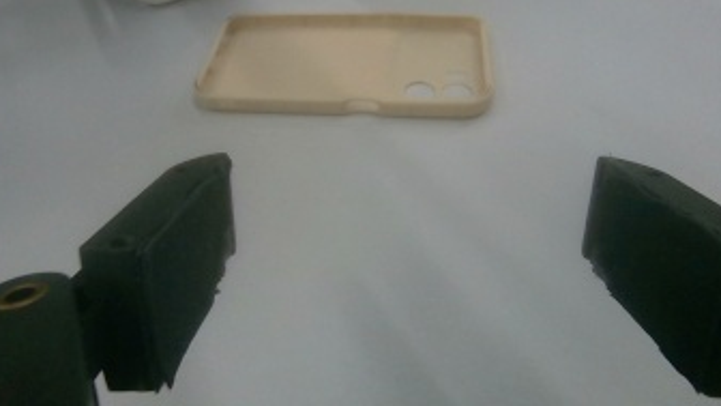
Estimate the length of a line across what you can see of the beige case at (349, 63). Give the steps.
Physical size: about 17.1 cm
Edge pixels: (209, 60), (490, 67)
Size in pixels = sqrt((490 - 209)^2 + (67 - 60)^2) = 281 px
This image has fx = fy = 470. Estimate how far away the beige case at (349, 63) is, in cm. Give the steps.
Distance from the camera = focal length * physical size / size in pixels = 470 * 17.1 / 281 = 28.6 cm
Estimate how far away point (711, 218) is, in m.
0.067
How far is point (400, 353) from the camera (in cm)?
17.6
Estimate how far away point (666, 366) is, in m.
0.168
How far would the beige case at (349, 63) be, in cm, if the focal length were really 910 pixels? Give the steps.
Distance from the camera = focal length * physical size / size in pixels = 910 * 17.1 / 281 = 55.4 cm
